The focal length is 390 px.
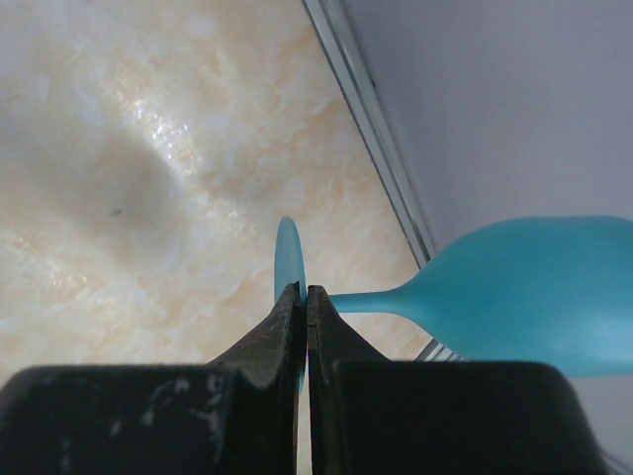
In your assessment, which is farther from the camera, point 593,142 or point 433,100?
point 433,100

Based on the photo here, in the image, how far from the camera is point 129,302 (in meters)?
0.245

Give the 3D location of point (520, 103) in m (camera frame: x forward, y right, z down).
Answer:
(0.253, 0.135, -0.091)

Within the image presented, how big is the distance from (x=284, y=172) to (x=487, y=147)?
0.159 metres

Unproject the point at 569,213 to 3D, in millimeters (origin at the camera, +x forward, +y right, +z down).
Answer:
(289, 190, -21)

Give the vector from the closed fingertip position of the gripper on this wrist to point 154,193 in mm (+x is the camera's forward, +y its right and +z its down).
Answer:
(84, -94, -49)

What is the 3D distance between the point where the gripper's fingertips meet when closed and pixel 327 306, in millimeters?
28

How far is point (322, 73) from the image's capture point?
0.273 m

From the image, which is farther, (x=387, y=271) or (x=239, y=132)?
(x=387, y=271)

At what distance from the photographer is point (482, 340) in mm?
136

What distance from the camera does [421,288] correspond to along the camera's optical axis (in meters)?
0.149

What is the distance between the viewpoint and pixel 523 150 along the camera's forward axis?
0.914ft

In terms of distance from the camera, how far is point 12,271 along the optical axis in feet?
0.668

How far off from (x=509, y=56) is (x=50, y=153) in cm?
26.8

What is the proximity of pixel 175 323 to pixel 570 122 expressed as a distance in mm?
288

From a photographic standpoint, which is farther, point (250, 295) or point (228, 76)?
point (250, 295)

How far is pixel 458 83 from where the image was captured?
27.5 cm

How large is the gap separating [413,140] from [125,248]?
0.248 meters

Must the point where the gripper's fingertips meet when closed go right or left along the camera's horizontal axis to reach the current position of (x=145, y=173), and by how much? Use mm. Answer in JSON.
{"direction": "left", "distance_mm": 97}

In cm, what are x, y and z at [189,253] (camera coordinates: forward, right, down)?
(25.8, -8.5, 0.9)

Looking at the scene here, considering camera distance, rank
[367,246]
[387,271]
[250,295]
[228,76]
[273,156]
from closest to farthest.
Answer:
1. [228,76]
2. [273,156]
3. [250,295]
4. [367,246]
5. [387,271]

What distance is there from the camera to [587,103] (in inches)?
8.78

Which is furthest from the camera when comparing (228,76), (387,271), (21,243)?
(387,271)

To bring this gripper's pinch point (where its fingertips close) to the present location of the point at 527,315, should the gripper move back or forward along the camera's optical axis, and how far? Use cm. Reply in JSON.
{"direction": "back", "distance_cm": 1.9}

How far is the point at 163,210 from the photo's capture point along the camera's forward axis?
9.40 inches

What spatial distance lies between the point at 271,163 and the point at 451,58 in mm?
144

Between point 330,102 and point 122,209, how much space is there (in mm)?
160
